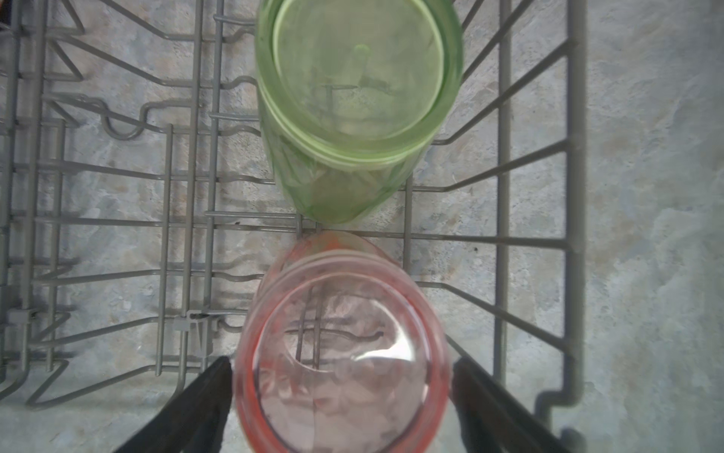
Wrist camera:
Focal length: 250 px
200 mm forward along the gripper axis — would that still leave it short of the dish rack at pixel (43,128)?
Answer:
No.
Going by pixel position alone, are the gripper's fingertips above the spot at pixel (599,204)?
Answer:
No.
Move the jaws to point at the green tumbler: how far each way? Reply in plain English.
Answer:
For a straight-on approach to the green tumbler, shift the end effector 14 mm right and 98 mm up.
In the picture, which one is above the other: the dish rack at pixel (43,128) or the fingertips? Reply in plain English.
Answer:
In the picture, the dish rack at pixel (43,128) is above the fingertips.
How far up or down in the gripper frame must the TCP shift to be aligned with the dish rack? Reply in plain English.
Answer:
The up/down offset of the dish rack from the tool axis, in the gripper's own frame, is 67 mm up.
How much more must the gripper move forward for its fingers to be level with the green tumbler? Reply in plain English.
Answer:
Ignoring sideways offset, the green tumbler is ahead of the fingertips along the tool axis by 28 mm.
